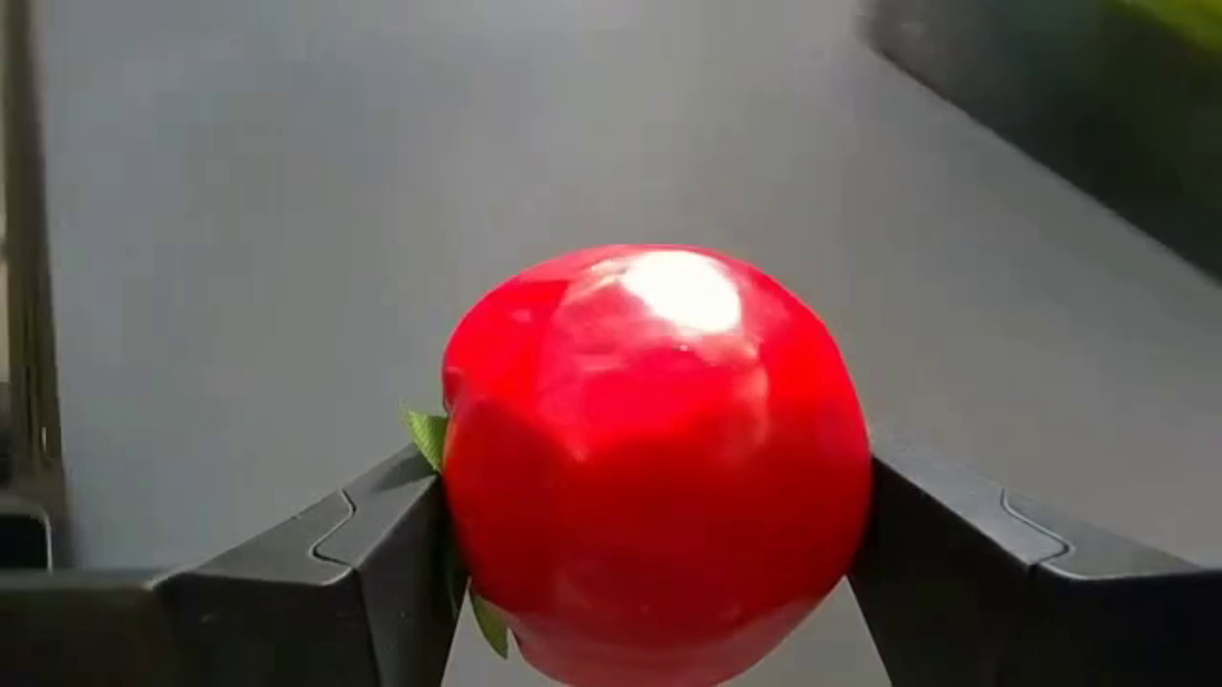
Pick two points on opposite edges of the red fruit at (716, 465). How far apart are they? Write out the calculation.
Real size ~ 5.4 cm
Opposite edges: (445, 465), (869, 465)
Apparent size = 869 - 445 = 424 px
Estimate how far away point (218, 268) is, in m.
0.236
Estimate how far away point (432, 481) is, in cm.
7.8
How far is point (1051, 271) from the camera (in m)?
0.191
